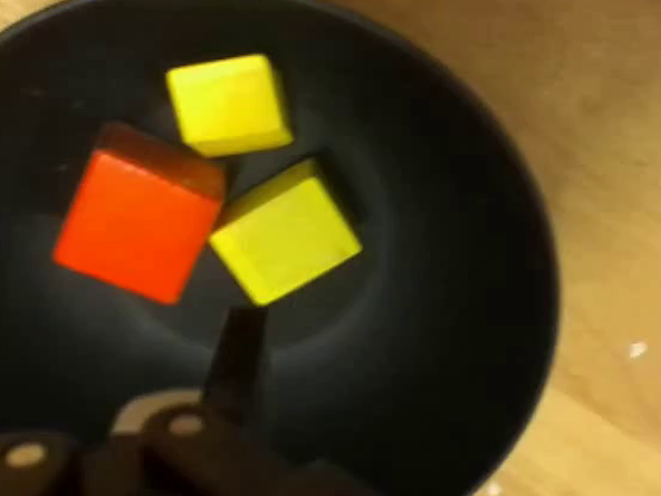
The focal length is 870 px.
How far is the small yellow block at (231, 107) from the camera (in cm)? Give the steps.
Actual size ≈ 2.9 cm
Opposite edges: (176, 117), (281, 98)
Size in the image = √((281 - 176)² + (117 - 98)²) = 107 px
Depth = focal length × actual size / size in the image = 870 × 2.9 / 107 = 23.6 cm
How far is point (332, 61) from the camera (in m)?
0.24
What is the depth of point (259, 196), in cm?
25.6
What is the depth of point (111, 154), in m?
0.23
